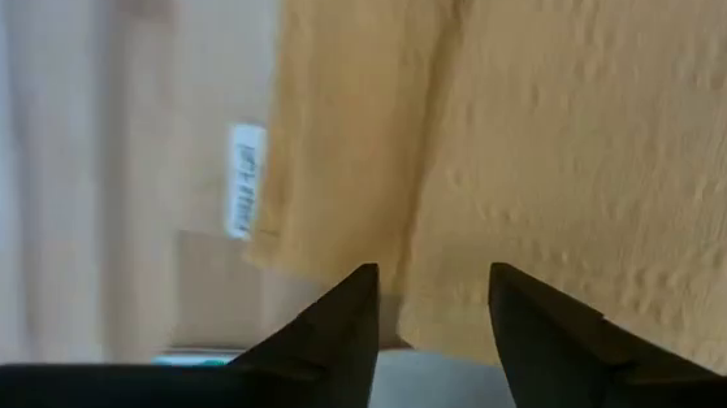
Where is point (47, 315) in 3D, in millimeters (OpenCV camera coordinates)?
(-166, 59, 227)

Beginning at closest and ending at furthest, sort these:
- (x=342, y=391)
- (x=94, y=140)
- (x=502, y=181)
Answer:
1. (x=342, y=391)
2. (x=502, y=181)
3. (x=94, y=140)

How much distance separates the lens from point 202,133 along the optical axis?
0.197 metres

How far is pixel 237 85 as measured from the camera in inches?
7.46

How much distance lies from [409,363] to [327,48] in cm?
13.6

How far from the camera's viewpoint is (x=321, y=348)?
0.203 ft

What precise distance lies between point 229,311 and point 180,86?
4.29 inches

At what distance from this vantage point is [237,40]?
0.610ft

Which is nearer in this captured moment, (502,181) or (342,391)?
(342,391)

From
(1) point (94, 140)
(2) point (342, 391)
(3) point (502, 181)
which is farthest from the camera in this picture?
(1) point (94, 140)

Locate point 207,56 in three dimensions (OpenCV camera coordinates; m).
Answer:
(-0.069, -0.065, 0.190)

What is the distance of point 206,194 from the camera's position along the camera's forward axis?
201 millimetres

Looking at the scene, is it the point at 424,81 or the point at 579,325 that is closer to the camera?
the point at 579,325

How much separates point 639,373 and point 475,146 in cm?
11.0

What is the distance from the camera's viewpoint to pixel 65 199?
21.1 centimetres

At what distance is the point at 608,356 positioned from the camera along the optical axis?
57 mm

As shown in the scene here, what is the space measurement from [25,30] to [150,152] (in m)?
0.080

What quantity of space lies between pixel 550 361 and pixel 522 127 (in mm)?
102

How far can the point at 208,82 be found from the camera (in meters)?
0.192

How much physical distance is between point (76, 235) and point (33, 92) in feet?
0.231

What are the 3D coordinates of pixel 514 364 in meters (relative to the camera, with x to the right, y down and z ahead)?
(0.031, 0.033, 0.085)

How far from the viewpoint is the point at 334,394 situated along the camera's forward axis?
0.060m
